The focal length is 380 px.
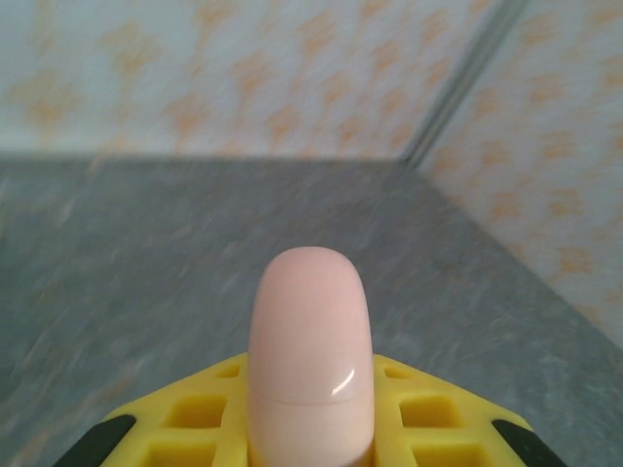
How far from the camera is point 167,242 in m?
0.339

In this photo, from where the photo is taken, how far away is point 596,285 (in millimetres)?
587

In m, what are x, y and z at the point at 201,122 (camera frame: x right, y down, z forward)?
(-0.132, -0.140, 0.476)

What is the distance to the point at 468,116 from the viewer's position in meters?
0.708

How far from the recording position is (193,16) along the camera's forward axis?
0.387 meters

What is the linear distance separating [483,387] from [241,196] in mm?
316

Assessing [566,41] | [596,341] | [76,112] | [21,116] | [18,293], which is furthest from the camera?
[566,41]

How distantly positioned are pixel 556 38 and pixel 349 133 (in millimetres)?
348

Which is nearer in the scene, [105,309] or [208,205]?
[105,309]

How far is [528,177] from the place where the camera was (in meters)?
0.645

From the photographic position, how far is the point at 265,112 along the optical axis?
52.1cm

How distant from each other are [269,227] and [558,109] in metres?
0.514

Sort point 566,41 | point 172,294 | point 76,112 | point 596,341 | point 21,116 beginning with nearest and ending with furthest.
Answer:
point 172,294 < point 21,116 < point 76,112 < point 596,341 < point 566,41

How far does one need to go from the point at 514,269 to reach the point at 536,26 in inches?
15.48

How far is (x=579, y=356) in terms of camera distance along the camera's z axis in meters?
0.464

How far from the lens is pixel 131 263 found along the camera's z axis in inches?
12.07

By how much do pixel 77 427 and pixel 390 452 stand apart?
0.223 m

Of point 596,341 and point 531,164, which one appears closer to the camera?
point 596,341

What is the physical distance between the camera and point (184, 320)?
0.287 m

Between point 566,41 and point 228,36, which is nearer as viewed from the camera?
point 228,36

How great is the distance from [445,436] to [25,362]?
255mm

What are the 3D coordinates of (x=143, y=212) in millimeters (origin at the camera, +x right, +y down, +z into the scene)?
(-152, -20, 356)

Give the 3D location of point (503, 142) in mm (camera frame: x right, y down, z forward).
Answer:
(345, -161, 667)
